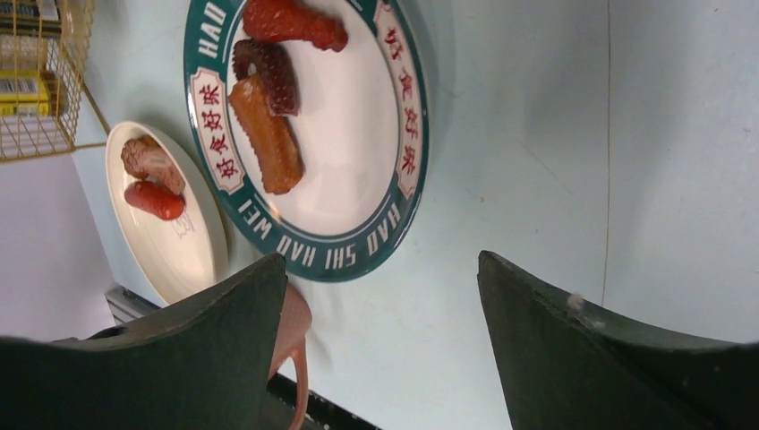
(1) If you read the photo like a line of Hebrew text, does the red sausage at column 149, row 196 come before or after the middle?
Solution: After.
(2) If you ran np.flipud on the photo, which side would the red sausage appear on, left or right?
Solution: Left.
